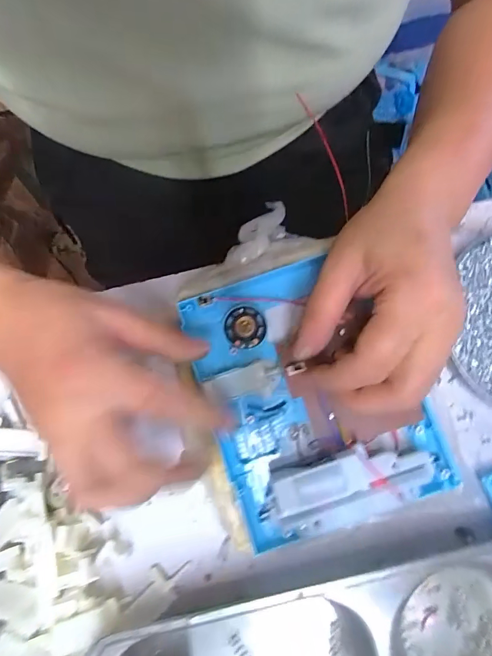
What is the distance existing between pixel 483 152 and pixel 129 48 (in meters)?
0.21

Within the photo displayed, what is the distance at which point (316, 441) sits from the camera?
24.7cm

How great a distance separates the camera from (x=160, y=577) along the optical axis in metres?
0.26

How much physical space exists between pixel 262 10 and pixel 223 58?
0.03 meters

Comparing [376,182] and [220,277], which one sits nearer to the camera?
[220,277]

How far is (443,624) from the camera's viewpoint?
253 mm

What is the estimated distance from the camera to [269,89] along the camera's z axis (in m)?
0.23

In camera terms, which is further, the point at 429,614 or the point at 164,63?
the point at 429,614

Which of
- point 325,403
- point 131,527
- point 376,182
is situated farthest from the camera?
point 376,182

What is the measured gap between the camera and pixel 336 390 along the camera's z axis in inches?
8.41

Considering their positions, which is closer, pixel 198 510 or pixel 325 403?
pixel 325 403

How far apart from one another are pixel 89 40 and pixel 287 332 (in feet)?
0.62

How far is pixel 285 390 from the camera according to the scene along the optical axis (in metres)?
0.25

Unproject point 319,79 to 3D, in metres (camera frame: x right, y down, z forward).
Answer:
(0.044, -0.149, 0.234)

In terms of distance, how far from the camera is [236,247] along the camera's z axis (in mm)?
275

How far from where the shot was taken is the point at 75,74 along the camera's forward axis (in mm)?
188

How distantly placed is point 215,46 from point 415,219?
0.14 metres

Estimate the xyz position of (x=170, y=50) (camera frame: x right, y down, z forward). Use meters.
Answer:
(-0.037, -0.135, 0.189)

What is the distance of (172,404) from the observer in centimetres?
19.8

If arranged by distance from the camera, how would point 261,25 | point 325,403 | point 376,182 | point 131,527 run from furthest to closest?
point 376,182
point 131,527
point 325,403
point 261,25

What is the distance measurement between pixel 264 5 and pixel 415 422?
0.24 m

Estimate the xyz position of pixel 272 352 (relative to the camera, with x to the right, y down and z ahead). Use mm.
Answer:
(18, 16, 262)

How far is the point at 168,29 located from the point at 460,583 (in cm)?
36.3
